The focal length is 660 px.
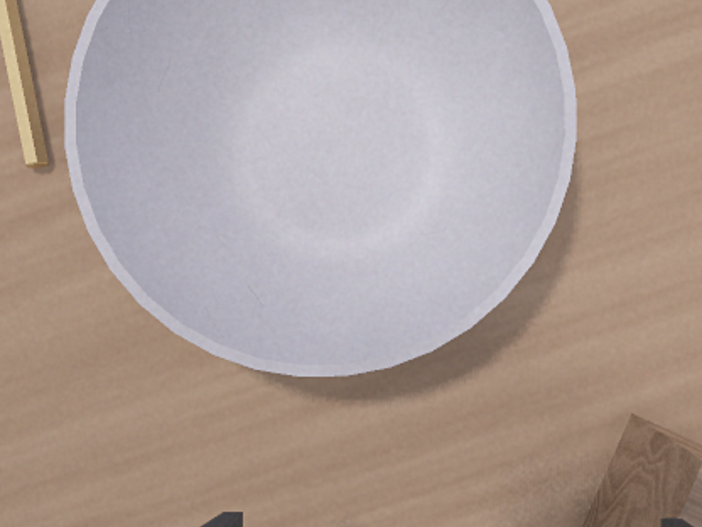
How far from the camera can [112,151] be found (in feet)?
0.620

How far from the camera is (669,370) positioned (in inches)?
7.61

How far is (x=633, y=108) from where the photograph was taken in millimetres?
196

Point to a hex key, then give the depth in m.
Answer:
(17, 63), 0.214 m

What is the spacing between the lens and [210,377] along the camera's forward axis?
211mm

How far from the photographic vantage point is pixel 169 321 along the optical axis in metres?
0.176

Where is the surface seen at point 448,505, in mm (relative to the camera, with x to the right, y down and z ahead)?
(30, 75, 201)

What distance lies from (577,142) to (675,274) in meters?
0.051

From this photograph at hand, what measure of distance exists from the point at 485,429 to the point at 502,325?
33 mm

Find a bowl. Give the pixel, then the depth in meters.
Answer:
[319,149], 0.204 meters

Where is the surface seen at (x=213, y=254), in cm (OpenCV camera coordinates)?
(-4.0, -0.3, 19.8)

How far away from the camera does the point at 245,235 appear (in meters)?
0.204

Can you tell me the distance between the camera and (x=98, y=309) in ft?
0.707

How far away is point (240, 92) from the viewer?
207 mm
